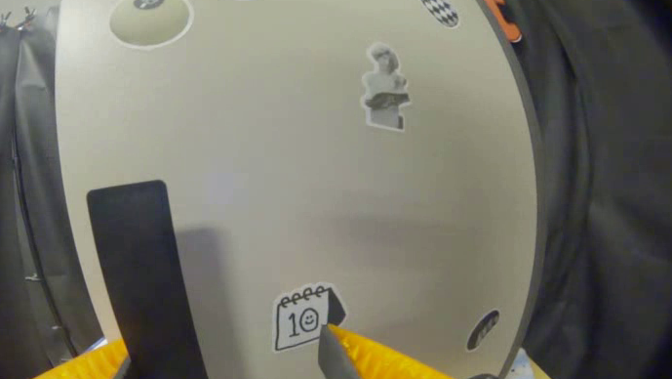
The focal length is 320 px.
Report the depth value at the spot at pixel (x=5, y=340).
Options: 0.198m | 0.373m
0.373m
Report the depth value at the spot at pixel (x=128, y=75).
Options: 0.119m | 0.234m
0.119m
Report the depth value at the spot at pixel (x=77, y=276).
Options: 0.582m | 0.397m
0.582m
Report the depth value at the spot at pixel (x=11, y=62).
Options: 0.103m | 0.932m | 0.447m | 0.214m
0.447m
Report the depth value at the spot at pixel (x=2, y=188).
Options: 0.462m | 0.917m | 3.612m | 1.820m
0.462m
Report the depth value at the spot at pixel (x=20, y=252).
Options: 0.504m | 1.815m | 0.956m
0.504m
